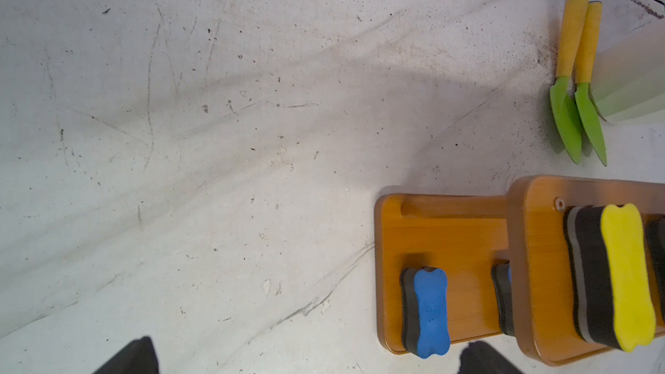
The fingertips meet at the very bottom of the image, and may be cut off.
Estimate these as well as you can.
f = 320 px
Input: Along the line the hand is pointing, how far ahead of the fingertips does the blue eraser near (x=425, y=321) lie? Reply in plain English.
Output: Roughly 5.2 in.
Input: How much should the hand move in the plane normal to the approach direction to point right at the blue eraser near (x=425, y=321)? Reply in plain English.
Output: Shift 3.9 in right and 5.5 in down.
